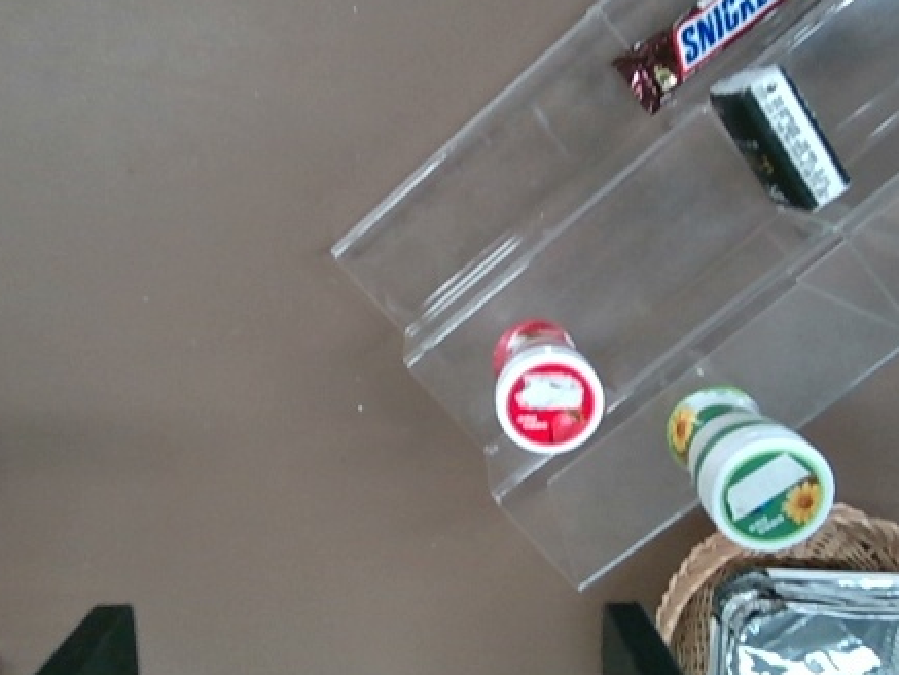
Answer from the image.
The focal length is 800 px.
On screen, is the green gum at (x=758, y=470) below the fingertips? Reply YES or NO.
NO
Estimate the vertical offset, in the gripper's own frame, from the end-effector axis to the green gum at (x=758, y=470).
down by 1.1 inches
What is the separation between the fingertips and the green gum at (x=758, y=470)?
approx. 9.6 inches
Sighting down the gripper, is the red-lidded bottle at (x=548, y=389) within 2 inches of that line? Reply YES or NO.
NO
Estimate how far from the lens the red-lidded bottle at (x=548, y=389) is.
approx. 15.8 inches
